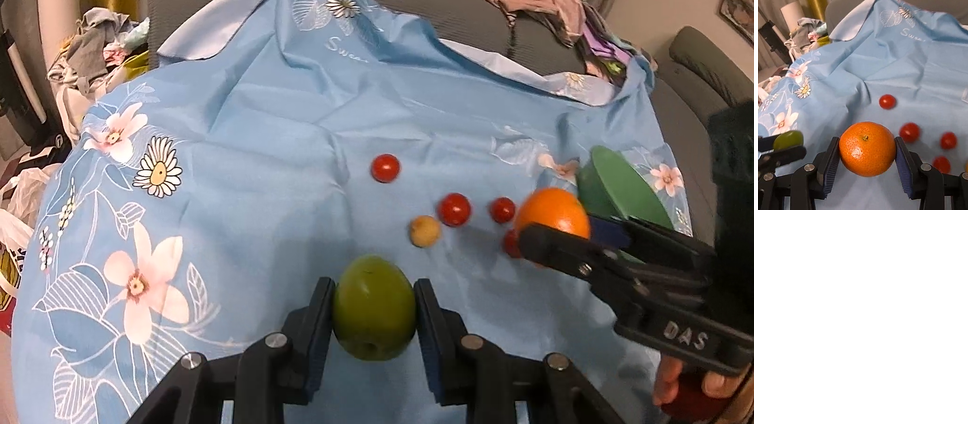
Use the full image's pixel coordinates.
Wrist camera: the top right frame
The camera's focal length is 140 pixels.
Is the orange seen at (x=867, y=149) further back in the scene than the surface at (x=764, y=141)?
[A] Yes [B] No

B

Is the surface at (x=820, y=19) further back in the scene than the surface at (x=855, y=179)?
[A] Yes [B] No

A

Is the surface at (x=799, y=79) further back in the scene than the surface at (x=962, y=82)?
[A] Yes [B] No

A

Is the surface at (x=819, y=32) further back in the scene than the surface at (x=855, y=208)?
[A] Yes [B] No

A

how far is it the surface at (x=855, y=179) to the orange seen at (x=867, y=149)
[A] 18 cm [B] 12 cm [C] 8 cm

B

